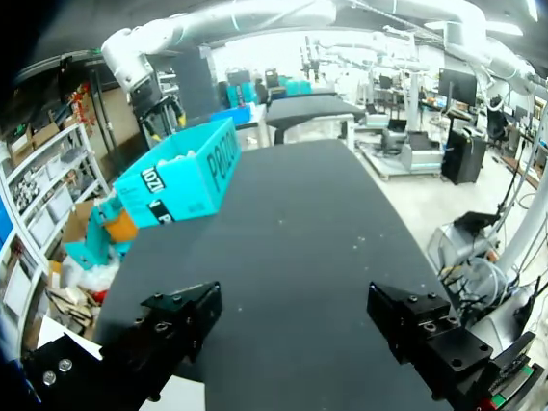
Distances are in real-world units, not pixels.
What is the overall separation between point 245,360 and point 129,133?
11.702 feet

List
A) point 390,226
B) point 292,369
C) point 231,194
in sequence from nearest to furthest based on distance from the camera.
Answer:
point 292,369
point 390,226
point 231,194

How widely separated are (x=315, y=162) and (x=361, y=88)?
3.948 meters

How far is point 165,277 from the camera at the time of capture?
35.3 centimetres

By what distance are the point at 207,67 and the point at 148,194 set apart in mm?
1436

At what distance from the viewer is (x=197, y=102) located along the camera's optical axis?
4.949ft

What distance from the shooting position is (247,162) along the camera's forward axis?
71.2 cm

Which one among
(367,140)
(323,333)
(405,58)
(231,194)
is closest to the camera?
(323,333)

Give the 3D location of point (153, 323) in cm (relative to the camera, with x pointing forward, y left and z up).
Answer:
(5.9, 4.8, -4.4)

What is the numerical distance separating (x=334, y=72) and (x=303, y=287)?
4952mm

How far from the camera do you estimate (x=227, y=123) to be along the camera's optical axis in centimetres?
63.7

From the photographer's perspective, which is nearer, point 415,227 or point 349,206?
point 349,206

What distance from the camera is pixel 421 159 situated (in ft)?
5.103

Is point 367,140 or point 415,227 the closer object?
point 415,227

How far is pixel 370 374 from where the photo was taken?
0.161m

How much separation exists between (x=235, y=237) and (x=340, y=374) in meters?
0.315

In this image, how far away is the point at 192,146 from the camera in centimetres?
77.6

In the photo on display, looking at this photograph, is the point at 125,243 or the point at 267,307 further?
the point at 125,243

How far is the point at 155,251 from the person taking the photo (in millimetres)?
420

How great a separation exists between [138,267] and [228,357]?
12.32 inches

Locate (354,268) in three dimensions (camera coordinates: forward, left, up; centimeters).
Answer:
(29.6, -12.8, -10.1)

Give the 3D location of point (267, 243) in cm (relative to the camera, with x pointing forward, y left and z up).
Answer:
(38.1, 1.3, -7.2)

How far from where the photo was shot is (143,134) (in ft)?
9.461
